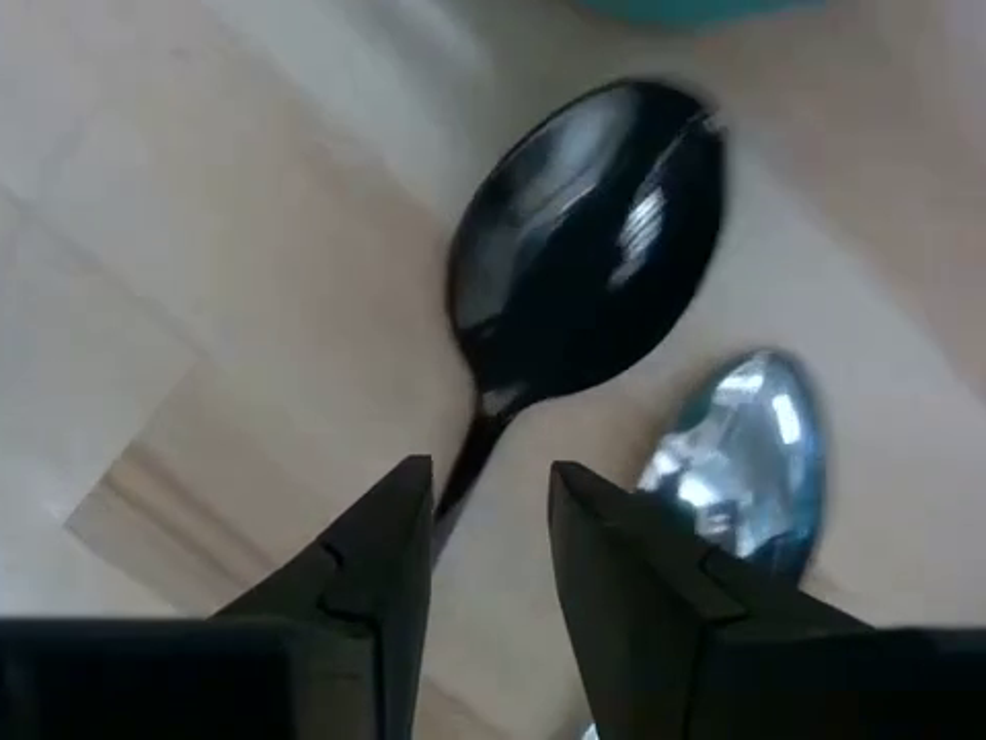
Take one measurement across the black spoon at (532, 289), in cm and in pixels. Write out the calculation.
True size ~ 3.7 cm
Endpoints: (462, 219), (616, 373)
Apparent size = sqrt((616 - 462)**2 + (373 - 219)**2) = 218 px
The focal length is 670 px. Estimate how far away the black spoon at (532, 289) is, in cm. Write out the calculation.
Distance from the camera = focal length * true size / apparent size = 670 * 3.7 / 218 = 11.4 cm
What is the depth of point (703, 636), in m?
0.058
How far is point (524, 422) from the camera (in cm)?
12.1
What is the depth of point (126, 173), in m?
0.107
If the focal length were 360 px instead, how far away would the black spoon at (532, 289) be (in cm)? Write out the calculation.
Distance from the camera = focal length * true size / apparent size = 360 * 3.7 / 218 = 6.1 cm
